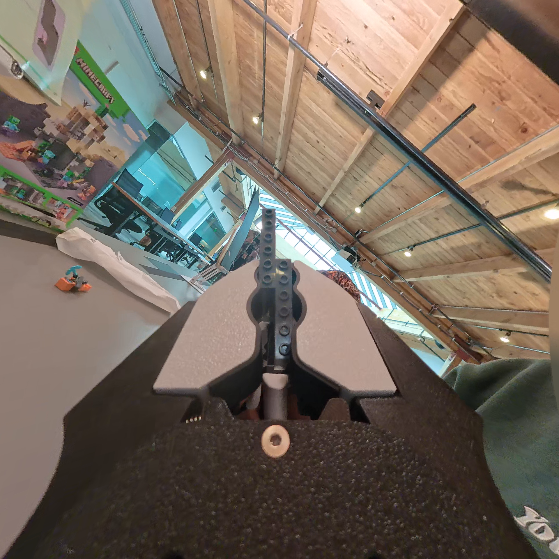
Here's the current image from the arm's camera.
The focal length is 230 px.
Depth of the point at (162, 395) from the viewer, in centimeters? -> 6.1
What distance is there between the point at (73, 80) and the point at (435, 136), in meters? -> 3.304
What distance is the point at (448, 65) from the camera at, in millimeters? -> 2059
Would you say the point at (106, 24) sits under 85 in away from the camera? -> no
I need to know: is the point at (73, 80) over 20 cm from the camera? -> yes
